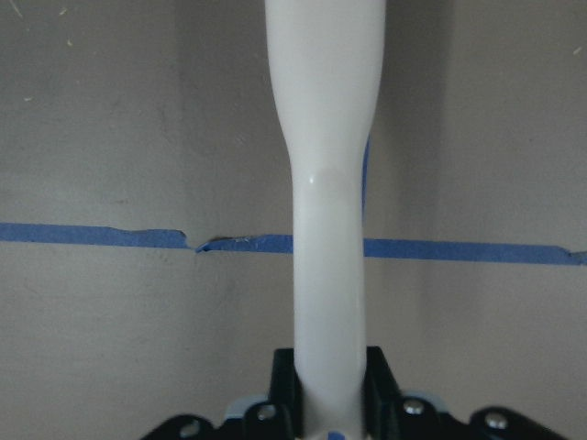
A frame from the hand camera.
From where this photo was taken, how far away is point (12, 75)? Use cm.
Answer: Its depth is about 19.7 cm.
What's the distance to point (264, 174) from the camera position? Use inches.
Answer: Its depth is about 8.1 in.
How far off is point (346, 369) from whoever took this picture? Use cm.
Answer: It's 15.2 cm away.
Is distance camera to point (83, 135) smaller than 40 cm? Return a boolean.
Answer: true
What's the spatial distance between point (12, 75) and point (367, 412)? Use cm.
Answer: That's roughly 21.2 cm.
